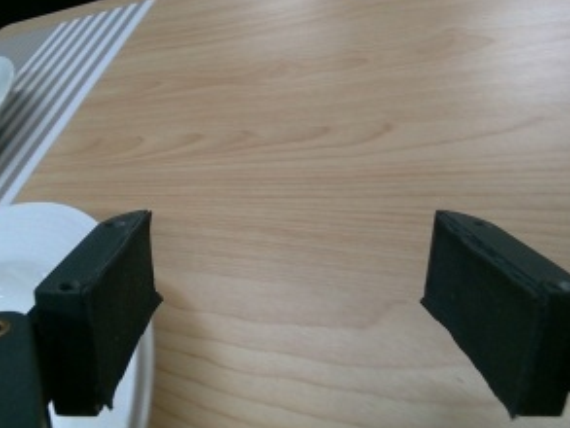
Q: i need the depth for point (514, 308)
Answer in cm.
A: 7.4 centimeters
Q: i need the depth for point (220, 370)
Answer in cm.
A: 17.2 centimeters
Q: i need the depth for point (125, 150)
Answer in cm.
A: 28.6 centimeters
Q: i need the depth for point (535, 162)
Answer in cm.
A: 18.5 centimeters
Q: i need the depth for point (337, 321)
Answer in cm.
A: 17.0 centimeters
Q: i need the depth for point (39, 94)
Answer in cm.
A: 39.1 centimeters
